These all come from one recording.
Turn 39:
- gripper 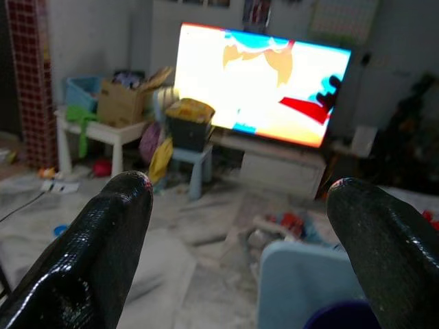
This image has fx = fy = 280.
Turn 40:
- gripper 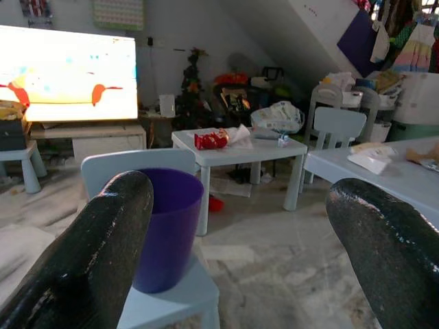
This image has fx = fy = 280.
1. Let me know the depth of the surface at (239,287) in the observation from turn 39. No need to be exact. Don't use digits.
one hundred fourteen centimetres
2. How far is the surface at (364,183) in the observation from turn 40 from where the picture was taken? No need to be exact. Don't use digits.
nine centimetres
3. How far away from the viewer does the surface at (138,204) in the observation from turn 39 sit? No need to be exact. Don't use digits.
eight centimetres
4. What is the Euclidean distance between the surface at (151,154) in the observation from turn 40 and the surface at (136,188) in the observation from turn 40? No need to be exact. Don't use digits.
eighty-five centimetres
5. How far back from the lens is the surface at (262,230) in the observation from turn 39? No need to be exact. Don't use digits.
one hundred twenty-one centimetres
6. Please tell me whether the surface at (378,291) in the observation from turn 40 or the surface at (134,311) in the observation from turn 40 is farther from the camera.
the surface at (134,311) in the observation from turn 40
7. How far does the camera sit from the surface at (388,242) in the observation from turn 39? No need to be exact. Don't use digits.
seven centimetres
